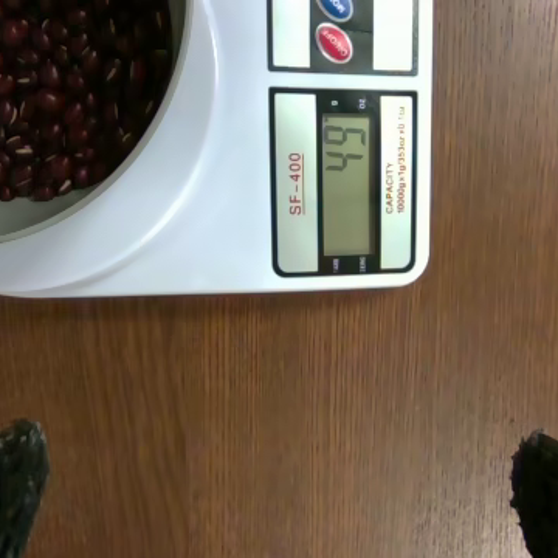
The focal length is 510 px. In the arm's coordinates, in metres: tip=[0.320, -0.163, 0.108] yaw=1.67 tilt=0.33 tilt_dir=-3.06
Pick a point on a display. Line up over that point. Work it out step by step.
Display: pixel (347, 230)
Going straight down, the gripper lands at: (285, 325)
Error right in the picture ≈ 0.023 m
Error up in the picture ≈ 0.041 m
Picture right, in the arm's axes = (cos(yaw), sin(yaw)) = (cos(1.67), sin(1.67)) = (-0.099, 0.995)
Picture up, in the arm's axes = (-sin(yaw), cos(yaw)) = (-0.995, -0.099)
Move = error right * picture right + error up * picture up = 0.023 * (-0.099, 0.995) + 0.041 * (-0.995, -0.099) = (-0.043, 0.019) m
Target = tip + move = (0.320, -0.163) + (-0.043, 0.019) = (0.277, -0.144) m
Distance to move = sqrt((-0.043)^2 + 0.019^2) = 0.047 m
Lined up already (within 0.02 m)? 0.047 >= 0.02, so no
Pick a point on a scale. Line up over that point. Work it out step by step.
Scale: pixel (265, 200)
Going straight down, the gripper lands at: (285, 325)
Error right in the picture ≈ -0.008 m
Error up in the picture ≈ 0.052 m
Picture right, in the arm's axes = (cos(yaw), sin(yaw)) = (cos(1.67), sin(1.67)) = (-0.099, 0.995)
Picture up, in the arm's axes = (-sin(yaw), cos(yaw)) = (-0.995, -0.099)
Move = error right * picture right + error up * picture up = -0.008 * (-0.099, 0.995) + 0.052 * (-0.995, -0.099) = (-0.051, -0.013) m
Target = tip + move = (0.320, -0.163) + (-0.051, -0.013) = (0.269, -0.176) m
Distance to move = sqrt((-0.051)^2 + (-0.013)^2) = 0.053 m
Lined up already (within 0.02 m)? 0.053 >= 0.02, so no
